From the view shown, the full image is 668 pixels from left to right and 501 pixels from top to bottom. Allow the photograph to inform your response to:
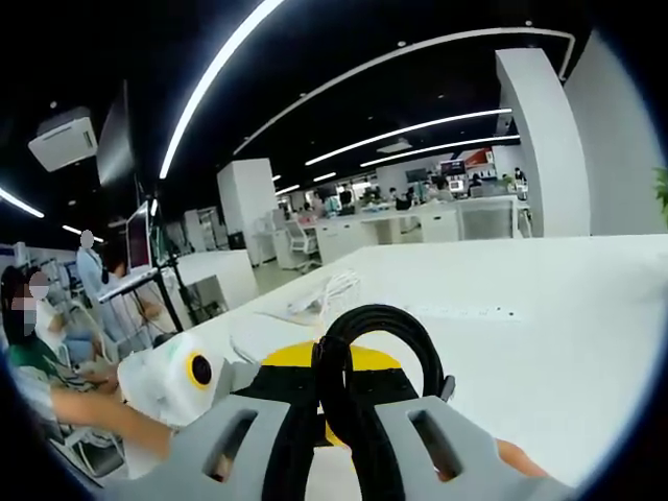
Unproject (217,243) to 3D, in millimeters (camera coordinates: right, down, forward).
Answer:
(-2799, -151, 4899)

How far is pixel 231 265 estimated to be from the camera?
82.37 inches

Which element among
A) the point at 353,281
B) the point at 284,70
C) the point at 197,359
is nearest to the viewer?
the point at 197,359

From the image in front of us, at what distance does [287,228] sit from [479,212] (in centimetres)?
309.1

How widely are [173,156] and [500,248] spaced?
4.793 metres

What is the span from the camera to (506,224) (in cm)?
109.6

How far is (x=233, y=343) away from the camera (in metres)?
0.440

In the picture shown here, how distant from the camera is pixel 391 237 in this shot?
300.9cm

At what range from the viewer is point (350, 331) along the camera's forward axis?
0.115 metres

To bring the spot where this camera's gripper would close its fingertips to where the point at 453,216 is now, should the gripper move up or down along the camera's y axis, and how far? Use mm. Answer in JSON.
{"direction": "up", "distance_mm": 391}

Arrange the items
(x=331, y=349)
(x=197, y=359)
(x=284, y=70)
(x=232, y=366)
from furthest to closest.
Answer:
1. (x=284, y=70)
2. (x=232, y=366)
3. (x=197, y=359)
4. (x=331, y=349)

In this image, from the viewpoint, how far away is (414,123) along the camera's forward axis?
12.987ft

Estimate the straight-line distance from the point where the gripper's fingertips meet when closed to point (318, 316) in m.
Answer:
0.389

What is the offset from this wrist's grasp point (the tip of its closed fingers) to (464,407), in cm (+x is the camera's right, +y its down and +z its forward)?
(14.6, 13.2, 4.8)

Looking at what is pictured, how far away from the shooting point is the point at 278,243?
400.3 centimetres

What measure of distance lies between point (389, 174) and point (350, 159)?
0.990 metres

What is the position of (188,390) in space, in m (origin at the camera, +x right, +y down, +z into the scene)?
(-0.106, 0.104, 0.112)

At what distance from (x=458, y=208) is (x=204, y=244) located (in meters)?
5.330

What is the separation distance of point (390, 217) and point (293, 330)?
7.591ft

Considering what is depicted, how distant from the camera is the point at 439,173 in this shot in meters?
4.462

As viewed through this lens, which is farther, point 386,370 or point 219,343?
point 219,343

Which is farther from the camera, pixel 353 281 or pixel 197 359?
pixel 353 281

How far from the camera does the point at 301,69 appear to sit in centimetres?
205.4

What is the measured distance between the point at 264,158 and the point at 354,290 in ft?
15.870

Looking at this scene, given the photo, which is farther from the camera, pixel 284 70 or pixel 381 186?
pixel 381 186

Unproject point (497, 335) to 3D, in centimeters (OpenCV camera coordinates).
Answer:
(27.4, 14.2, 26.9)

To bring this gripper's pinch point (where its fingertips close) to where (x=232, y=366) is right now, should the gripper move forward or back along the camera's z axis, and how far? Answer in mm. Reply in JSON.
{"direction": "forward", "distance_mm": 43}
